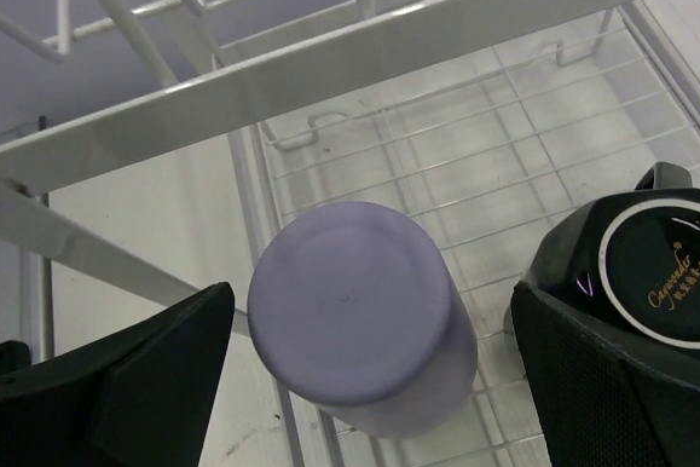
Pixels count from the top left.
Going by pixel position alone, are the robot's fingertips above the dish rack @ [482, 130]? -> no
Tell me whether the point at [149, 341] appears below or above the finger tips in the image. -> below
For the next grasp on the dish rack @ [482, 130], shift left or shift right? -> right
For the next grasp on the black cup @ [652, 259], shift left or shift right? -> right
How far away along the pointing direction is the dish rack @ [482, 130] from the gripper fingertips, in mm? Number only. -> 191
